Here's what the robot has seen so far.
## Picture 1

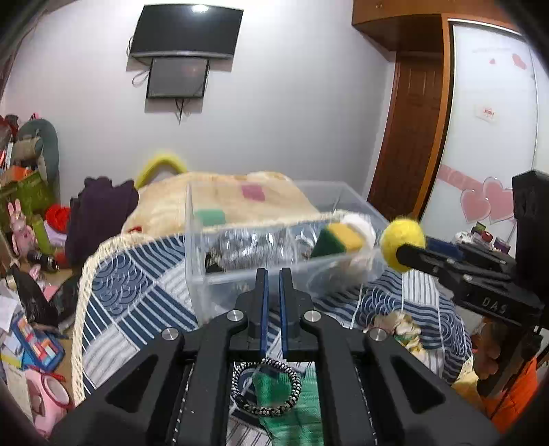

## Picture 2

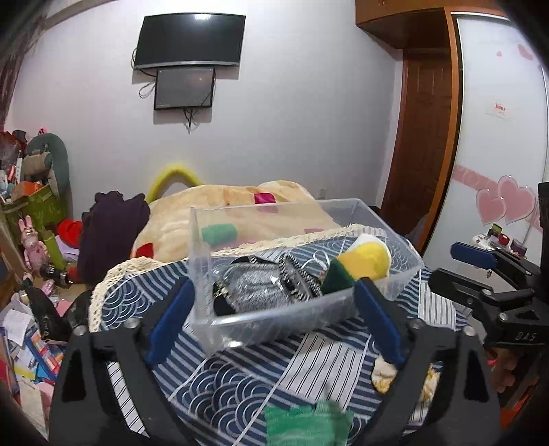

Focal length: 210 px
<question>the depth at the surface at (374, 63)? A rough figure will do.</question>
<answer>152 cm</answer>
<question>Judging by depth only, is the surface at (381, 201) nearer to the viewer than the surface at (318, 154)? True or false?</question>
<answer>false</answer>
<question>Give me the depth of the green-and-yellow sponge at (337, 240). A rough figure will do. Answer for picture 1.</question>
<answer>20 cm</answer>
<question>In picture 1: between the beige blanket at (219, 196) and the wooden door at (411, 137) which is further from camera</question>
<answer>the wooden door</answer>
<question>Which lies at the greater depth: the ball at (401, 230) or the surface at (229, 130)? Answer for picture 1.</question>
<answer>the surface at (229, 130)</answer>
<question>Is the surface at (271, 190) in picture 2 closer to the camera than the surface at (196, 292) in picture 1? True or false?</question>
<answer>false</answer>
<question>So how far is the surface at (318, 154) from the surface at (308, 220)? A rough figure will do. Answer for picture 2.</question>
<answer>161 cm</answer>
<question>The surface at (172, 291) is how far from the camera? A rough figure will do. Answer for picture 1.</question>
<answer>21 cm</answer>
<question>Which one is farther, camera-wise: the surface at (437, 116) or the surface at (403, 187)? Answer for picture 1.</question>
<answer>the surface at (403, 187)</answer>
